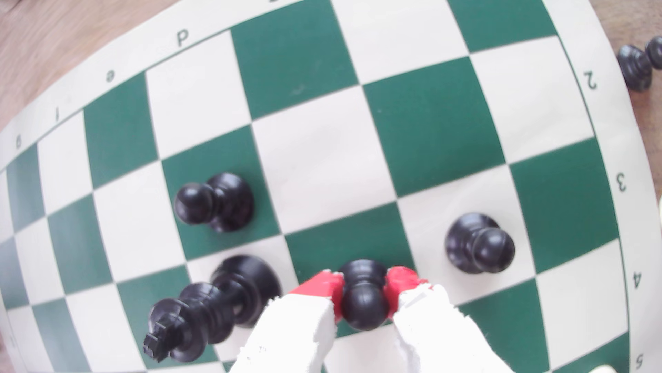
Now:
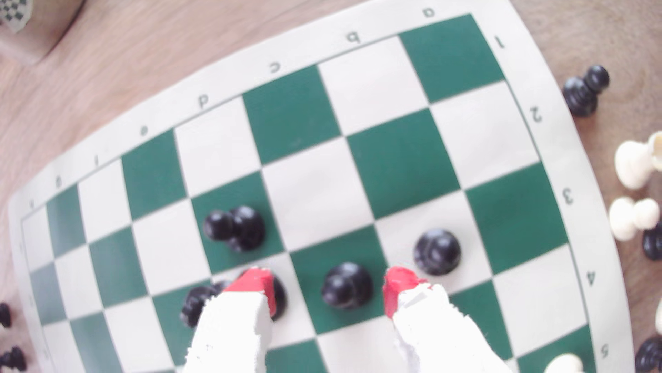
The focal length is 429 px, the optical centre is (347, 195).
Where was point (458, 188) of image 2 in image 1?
[503, 162]
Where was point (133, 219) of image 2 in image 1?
[95, 186]
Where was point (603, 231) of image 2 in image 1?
[653, 226]
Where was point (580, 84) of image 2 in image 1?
[638, 54]
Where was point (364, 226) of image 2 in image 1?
[384, 205]
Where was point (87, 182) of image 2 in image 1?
[46, 141]
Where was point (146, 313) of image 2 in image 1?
[111, 303]
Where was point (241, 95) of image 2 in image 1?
[229, 30]
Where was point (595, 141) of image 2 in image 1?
[649, 120]
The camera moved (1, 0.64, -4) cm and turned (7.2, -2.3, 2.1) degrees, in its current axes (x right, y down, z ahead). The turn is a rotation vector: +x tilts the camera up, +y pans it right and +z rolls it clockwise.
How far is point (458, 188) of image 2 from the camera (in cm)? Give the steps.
In image 1: (503, 162)
Lens distortion: too large to triangulate
Depth by eye ≈ 16.5 cm
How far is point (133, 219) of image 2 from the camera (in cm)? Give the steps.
In image 1: (95, 186)
Lens distortion: too large to triangulate
Depth by eye ≈ 18.7 cm
